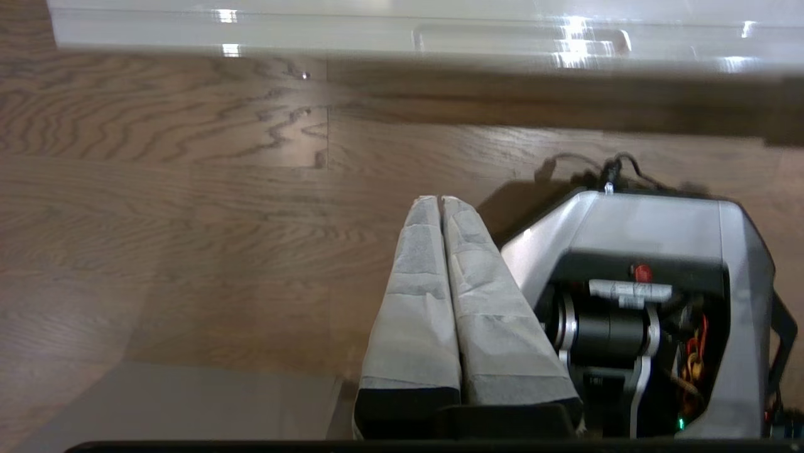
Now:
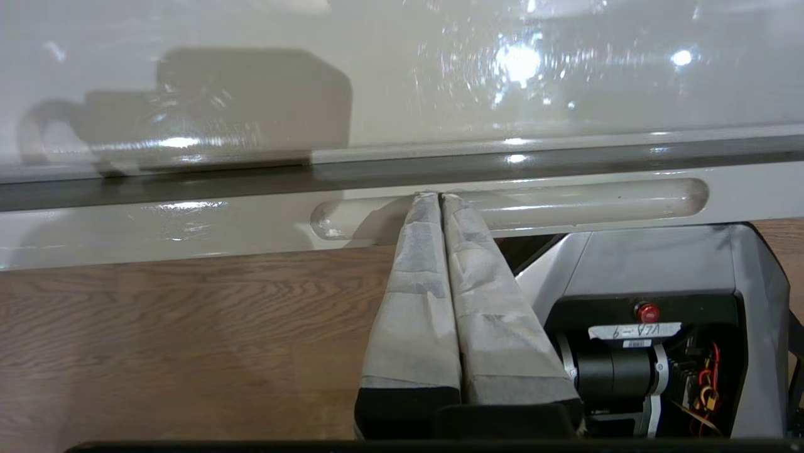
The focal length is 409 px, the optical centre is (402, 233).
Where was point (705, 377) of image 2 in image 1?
[693, 346]
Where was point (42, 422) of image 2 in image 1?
[118, 325]
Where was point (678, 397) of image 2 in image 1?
[668, 365]
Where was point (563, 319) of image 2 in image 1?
[566, 272]
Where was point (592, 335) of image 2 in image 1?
[591, 288]
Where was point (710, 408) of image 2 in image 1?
[695, 373]
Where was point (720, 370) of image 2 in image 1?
[706, 342]
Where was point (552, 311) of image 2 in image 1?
[557, 264]
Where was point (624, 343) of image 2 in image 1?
[620, 300]
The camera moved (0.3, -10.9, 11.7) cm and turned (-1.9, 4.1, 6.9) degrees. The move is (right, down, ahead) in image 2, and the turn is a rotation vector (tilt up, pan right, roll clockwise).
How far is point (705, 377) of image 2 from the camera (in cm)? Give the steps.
Same point in image 1: (693, 346)
Lens distortion: small
Corrected for the turn = (693, 346) rotated by (1.9, -4.1, -6.9) degrees = (659, 295)
Shift in y = 295 − 377 = -82 px
Pixels from centre = 295 − 233 = 62 px
Depth = (focal length × move down − pixels from centre × move ahead) / shift = (409 × (-10.9) − 62 × 11.7) / (-82) = (-4458.1 − 725.4) / (-82) = -5183.5 / (-82) = 63.2 cm
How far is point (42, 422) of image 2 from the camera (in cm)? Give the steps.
Same point in image 1: (118, 325)
Lens distortion: small
Corrected for the turn = (118, 325) rotated by (1.9, -4.1, -6.9) degrees = (88, 352)
Shift in y = 352 − 422 = -70 px
Pixels from centre = 352 − 233 = 119 px
Depth = (focal length × move down − pixels from centre × move ahead) / shift = (409 × (-10.9) − 119 × 11.7) / (-70) = (-4458.1 − 1392.3) / (-70) = -5850.4 / (-70) = 83.6 cm
